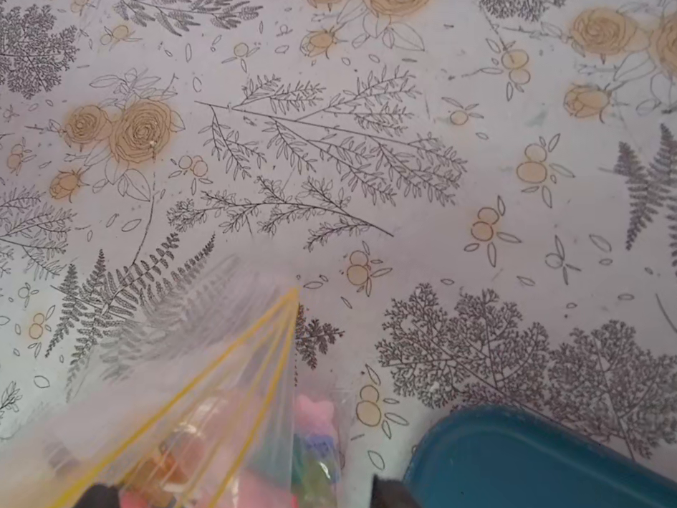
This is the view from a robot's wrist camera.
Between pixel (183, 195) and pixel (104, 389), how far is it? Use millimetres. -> 106
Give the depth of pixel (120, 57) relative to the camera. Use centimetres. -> 29.3
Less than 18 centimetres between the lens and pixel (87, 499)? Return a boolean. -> true
